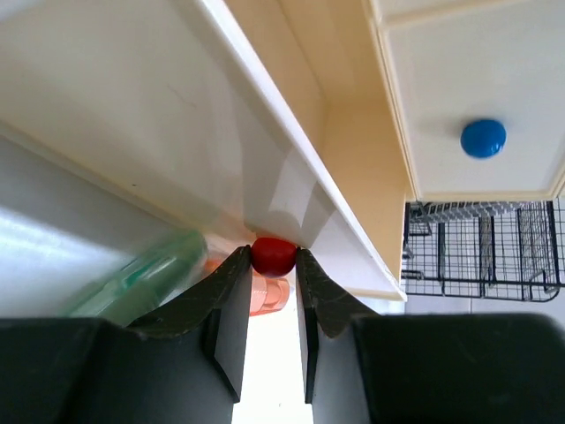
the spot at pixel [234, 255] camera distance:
0.132 m
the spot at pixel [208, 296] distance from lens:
0.091 m
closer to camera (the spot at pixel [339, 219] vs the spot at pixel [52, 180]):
the spot at pixel [52, 180]
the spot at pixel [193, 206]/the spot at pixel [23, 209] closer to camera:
the spot at pixel [23, 209]
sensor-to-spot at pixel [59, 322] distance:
0.033 m
